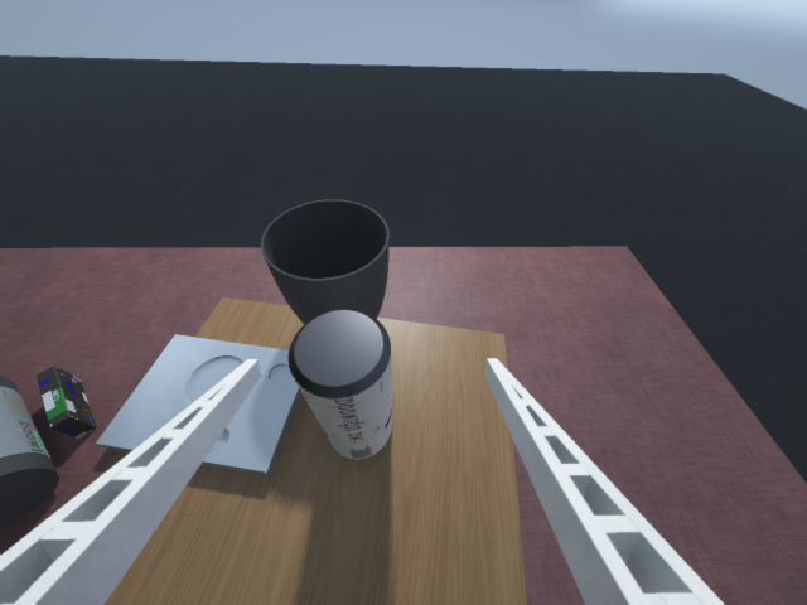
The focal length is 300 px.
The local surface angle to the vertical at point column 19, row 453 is 29 degrees.
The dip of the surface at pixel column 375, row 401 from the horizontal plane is 90 degrees.
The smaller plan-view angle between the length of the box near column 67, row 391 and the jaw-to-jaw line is 46 degrees.
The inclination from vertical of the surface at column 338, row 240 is 5 degrees.
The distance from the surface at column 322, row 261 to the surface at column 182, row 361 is 0.156 metres.
